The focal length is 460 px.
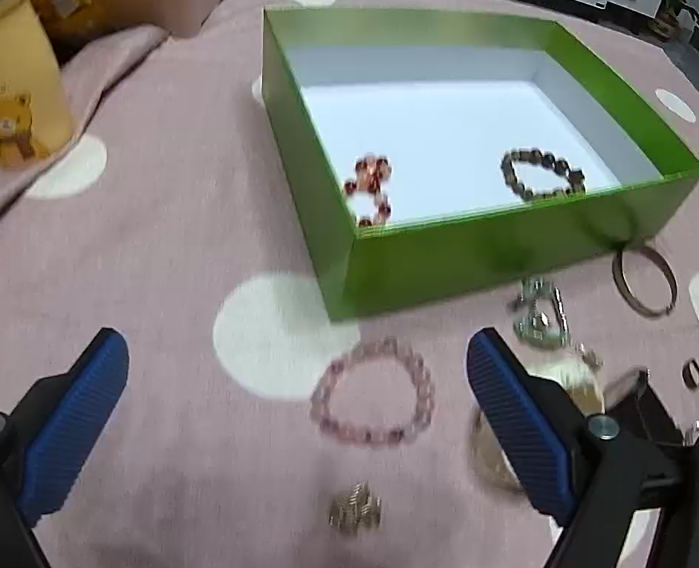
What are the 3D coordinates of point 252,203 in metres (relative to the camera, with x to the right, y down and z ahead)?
(-0.058, -0.047, 0.264)

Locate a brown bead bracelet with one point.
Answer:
[541, 174]

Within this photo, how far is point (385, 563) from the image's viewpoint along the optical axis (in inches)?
6.74

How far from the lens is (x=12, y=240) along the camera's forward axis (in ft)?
0.714

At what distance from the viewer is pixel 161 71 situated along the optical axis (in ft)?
1.071

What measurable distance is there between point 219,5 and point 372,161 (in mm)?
284

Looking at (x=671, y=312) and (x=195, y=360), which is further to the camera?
(x=671, y=312)

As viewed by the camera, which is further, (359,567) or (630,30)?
(630,30)

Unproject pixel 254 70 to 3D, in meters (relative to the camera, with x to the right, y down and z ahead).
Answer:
(-0.077, -0.175, 0.342)

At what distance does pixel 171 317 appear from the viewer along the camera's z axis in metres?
0.217

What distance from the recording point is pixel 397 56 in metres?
0.331

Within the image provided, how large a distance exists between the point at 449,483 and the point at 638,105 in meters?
0.304

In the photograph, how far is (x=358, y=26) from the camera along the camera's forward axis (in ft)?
0.979

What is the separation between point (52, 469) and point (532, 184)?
0.326 meters

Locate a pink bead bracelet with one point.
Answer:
(371, 401)

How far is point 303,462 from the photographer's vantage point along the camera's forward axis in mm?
192

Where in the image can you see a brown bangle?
(645, 281)

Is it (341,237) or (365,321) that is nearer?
(341,237)

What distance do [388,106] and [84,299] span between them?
0.258 m

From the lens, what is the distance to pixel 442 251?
0.198m

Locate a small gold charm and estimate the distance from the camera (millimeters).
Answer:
[356,508], 184 millimeters

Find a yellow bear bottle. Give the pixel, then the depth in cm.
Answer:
(6, 83), 19.7 cm

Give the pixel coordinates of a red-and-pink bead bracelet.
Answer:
(371, 185)
